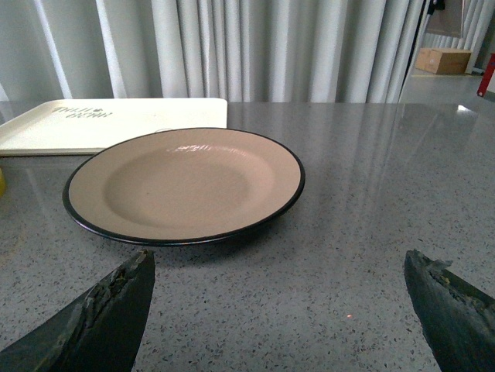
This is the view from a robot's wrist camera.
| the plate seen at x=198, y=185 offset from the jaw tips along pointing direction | 22.0 cm. |
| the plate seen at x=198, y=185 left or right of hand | Left. |
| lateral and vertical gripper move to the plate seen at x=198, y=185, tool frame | 6.3 cm to the left; 9.6 cm down. |
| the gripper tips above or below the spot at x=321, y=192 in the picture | Below. |
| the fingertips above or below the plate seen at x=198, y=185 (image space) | Below. |
